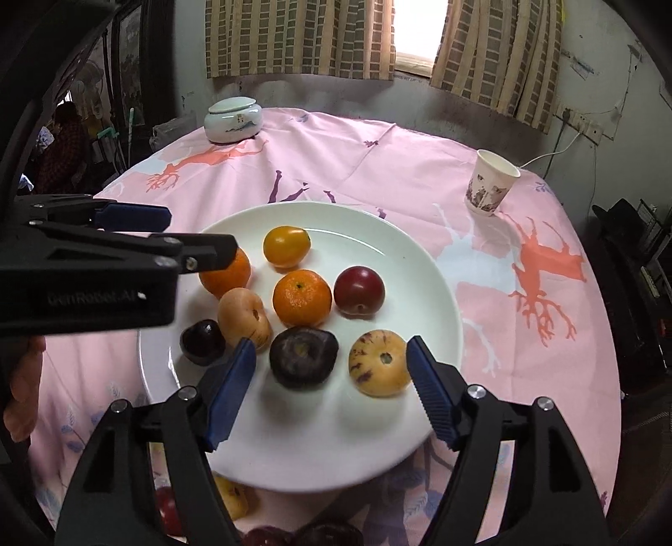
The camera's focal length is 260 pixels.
Vertical direction in the photo, the white ceramic jar to the white oval plate at (332,437): down.
With respect to the white oval plate at (332,437), the paper cup is positioned to the right in the frame.
With respect to the paper cup, the dark fruit at (302,355) is positioned to the left in the frame.
Pushing the paper cup to the white ceramic jar moves it, in depth from the camera, farther
Measured against the white ceramic jar, the paper cup falls to the right in the image.
